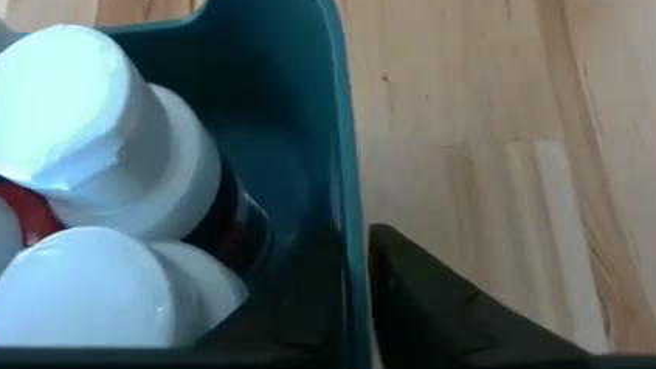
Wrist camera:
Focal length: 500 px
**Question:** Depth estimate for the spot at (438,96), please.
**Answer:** 7.1 inches

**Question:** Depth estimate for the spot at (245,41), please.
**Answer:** 5.4 inches

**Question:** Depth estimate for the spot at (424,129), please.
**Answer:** 7.0 inches

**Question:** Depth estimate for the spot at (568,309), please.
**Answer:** 6.1 inches

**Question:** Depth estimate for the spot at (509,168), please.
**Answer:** 6.7 inches

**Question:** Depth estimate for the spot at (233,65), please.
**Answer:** 5.8 inches

